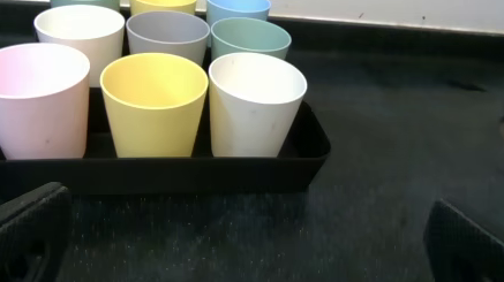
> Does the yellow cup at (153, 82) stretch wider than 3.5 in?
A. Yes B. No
B.
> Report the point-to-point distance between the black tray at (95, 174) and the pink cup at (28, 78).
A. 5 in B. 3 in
B.
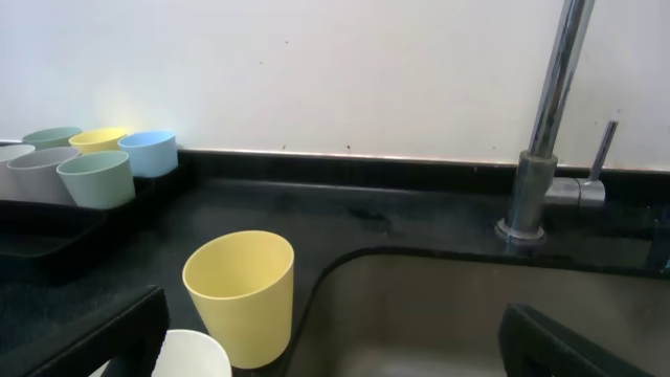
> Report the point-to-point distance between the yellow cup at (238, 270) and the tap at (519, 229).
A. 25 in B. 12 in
B.
